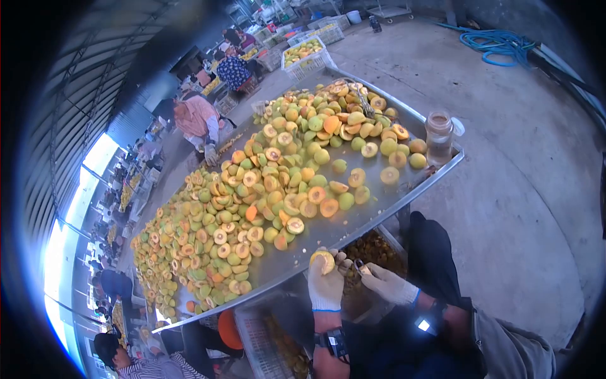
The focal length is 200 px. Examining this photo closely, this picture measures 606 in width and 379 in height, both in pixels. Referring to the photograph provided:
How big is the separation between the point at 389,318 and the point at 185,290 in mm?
1081

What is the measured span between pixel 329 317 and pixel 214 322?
1.036 meters

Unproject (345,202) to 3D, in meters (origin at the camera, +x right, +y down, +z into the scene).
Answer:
(0.082, 0.025, 0.649)

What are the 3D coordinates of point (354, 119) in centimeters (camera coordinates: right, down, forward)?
(13.4, -30.7, 73.6)

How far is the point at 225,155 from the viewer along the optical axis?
52.60 inches

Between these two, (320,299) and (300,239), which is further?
(300,239)

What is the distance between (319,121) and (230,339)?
1216 millimetres

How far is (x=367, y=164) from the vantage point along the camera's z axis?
71.9 centimetres

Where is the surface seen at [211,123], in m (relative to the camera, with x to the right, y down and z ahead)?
(-0.874, -0.578, 1.306)

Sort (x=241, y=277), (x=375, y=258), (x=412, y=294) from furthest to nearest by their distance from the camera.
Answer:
(x=375, y=258) > (x=241, y=277) > (x=412, y=294)

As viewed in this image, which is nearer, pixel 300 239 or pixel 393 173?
pixel 393 173

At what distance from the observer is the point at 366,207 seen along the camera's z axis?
63.3 cm

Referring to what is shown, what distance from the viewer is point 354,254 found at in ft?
3.009

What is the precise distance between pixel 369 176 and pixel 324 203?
0.642ft

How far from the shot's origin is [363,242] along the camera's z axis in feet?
3.001

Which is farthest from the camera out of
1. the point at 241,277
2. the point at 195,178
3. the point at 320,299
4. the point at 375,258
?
the point at 195,178

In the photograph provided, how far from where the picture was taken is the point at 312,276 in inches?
16.87

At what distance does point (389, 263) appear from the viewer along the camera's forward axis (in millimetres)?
765

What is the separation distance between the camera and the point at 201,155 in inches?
59.25

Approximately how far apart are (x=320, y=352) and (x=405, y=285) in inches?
9.74

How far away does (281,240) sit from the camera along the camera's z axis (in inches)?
26.23

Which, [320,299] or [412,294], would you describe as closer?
[412,294]

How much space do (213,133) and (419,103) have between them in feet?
5.368
